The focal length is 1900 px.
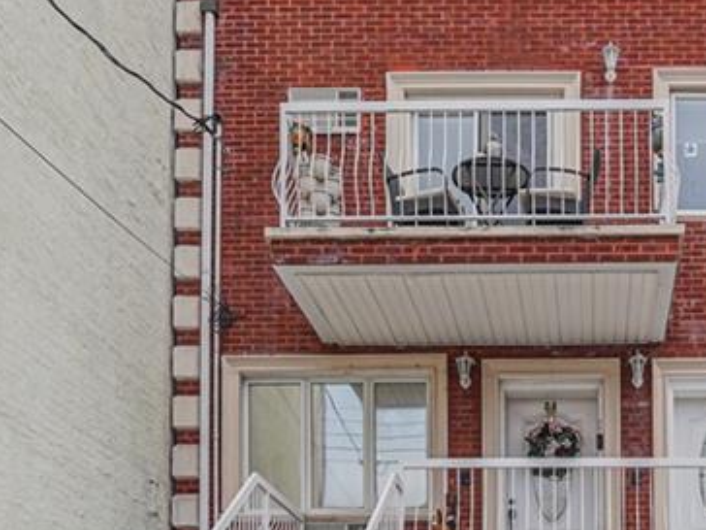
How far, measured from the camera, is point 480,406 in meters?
16.7

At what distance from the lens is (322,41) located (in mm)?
17046

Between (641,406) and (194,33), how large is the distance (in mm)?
5168

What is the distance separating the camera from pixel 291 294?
15553mm

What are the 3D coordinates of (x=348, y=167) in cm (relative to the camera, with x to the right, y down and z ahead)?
(-4, -84, 1651)

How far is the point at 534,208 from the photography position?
15.2m

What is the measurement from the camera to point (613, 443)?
646 inches

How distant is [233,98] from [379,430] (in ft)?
10.6

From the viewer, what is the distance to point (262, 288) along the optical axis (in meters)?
16.9

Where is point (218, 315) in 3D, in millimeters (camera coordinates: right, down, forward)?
(-1170, 441, 16919)

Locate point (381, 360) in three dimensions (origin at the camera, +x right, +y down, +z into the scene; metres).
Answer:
(0.25, 0.84, 16.83)

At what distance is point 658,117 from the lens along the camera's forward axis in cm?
1524

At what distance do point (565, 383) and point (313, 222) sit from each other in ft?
9.98

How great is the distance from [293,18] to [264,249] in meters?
2.08

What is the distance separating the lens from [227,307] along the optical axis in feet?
55.6

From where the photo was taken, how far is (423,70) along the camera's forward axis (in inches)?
664

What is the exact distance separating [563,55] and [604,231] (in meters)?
2.85

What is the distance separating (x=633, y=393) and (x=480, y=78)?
309 centimetres
